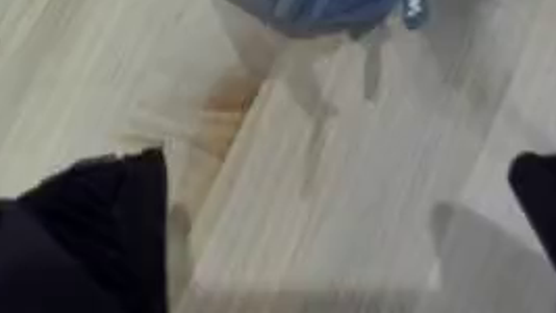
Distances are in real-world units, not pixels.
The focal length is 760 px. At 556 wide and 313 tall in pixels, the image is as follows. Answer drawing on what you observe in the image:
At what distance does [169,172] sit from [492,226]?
12.9 cm

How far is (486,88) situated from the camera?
1.069ft

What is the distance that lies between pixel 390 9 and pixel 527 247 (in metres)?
0.11

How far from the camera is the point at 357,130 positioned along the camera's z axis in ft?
1.05

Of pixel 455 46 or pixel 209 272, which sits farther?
pixel 455 46

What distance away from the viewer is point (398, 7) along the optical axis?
1.095ft

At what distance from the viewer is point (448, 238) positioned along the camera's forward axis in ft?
1.02

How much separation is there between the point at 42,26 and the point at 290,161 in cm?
12.6

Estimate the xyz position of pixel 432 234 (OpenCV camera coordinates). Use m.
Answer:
(0.059, 0.030, 0.311)

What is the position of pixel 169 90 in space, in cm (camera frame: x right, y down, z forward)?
(-4.7, -2.8, 32.3)

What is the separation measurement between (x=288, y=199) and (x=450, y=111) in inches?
2.99

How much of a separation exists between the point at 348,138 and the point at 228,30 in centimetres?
7.0

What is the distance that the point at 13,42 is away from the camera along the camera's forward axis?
326 mm

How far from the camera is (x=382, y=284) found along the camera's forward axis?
0.31 meters

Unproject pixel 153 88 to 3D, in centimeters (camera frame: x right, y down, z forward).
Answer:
(-5.4, -2.9, 32.3)

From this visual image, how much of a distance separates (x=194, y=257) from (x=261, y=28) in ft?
0.34

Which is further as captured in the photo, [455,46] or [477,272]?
[455,46]

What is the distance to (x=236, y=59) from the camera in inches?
12.86

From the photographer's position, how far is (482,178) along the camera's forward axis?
0.32 meters

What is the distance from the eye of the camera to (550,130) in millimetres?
322
